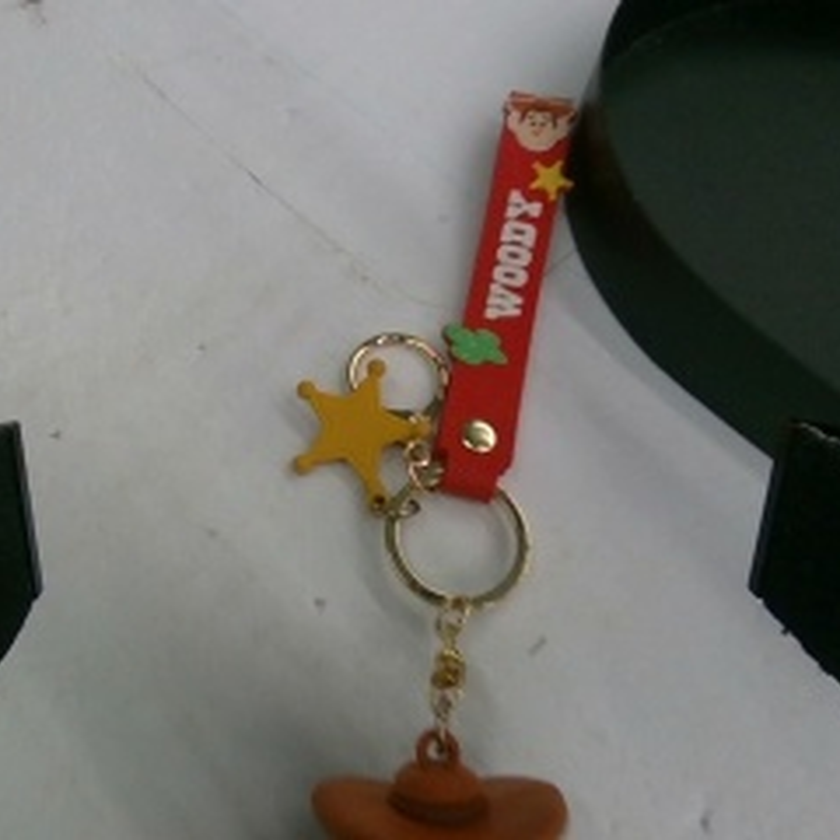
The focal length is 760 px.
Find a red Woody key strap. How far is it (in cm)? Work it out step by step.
Pixel: (488, 341)
Opposite edges: (469, 288), (537, 302)
Size in the image = sqrt((537 - 469)^2 + (302 - 288)^2) = 69 px
True size ≈ 1.6 cm
Distance = focal length * true size / size in the image = 760 * 1.6 / 69 = 17.6 cm
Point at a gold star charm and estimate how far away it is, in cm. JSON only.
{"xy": [365, 428], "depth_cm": 16.7}
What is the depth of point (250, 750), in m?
0.144
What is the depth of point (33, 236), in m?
0.189
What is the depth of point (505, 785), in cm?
13.4
